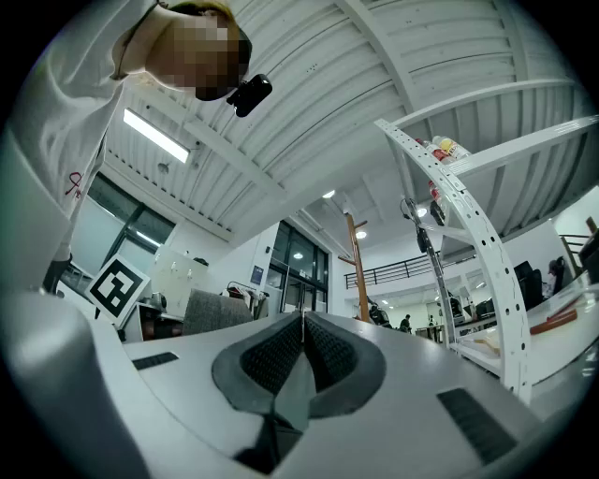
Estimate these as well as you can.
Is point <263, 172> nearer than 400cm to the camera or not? Yes.
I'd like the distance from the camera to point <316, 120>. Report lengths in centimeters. About 125.2cm.
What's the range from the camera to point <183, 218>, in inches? About 99.1in.
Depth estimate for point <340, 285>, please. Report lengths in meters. About 6.314m.
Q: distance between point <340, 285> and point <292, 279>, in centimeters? About 277.5cm.
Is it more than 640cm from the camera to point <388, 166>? No.
